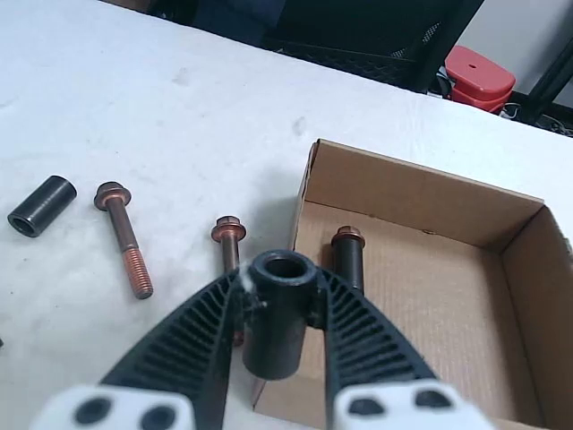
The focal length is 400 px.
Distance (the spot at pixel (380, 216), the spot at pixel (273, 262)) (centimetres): 22.9
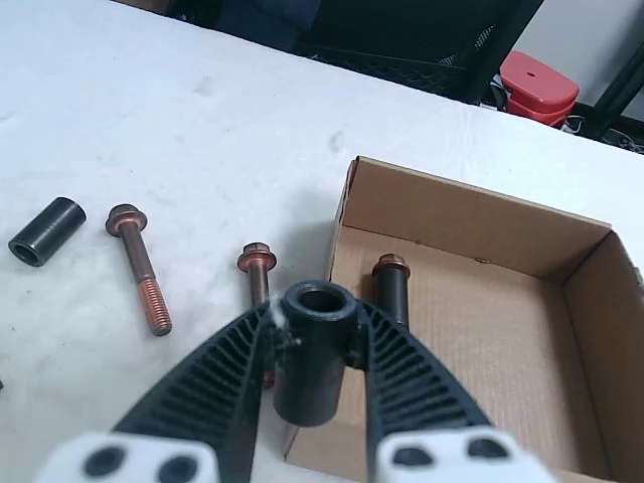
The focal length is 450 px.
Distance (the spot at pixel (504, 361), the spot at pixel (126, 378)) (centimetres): 22.6
